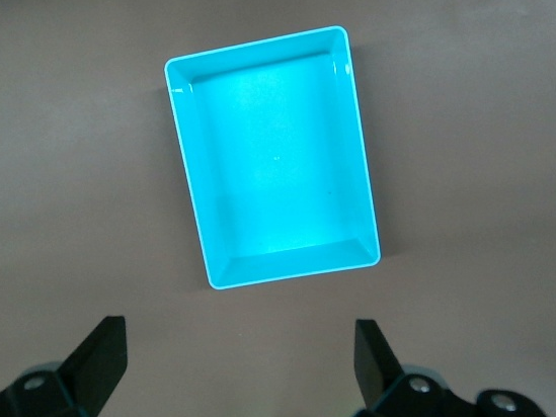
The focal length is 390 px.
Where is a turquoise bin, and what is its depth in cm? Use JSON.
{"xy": [272, 159], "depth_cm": 60.8}
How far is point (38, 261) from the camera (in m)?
0.655
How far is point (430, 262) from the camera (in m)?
0.624
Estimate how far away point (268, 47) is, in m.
0.516
